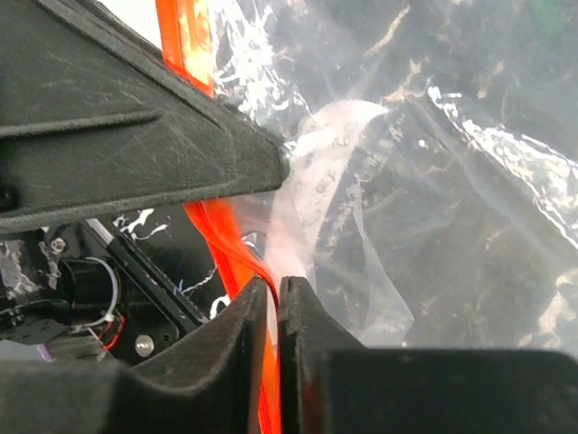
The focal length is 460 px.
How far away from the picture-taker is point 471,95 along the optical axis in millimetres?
338

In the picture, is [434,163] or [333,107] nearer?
[434,163]

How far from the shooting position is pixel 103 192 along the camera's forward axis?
0.395ft

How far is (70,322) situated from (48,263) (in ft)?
0.165

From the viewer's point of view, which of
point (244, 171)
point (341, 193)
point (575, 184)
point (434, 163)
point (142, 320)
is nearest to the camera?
point (244, 171)

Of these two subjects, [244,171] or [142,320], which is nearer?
[244,171]

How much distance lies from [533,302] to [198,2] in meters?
0.286

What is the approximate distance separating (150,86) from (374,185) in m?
0.262

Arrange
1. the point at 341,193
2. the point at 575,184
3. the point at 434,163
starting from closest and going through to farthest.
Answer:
the point at 575,184, the point at 434,163, the point at 341,193

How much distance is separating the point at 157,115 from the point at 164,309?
0.326 m

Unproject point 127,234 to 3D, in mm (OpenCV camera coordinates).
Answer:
(-156, 17, 444)

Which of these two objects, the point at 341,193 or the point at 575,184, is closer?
the point at 575,184

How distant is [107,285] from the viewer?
40.9cm

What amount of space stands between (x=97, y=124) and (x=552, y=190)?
0.299 m

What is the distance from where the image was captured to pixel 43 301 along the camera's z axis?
1.085 ft

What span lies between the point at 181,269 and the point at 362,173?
18.3 centimetres

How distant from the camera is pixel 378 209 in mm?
352

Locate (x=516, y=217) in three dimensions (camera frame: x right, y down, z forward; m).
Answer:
(0.159, 0.000, 0.314)

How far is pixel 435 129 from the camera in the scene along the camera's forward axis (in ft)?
1.129

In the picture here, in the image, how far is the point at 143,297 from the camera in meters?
0.423

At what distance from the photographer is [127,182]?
4.72 inches

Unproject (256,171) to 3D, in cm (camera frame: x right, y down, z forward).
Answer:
(-0.8, -1.2, 12.0)

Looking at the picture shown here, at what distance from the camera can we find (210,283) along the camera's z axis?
15.77 inches
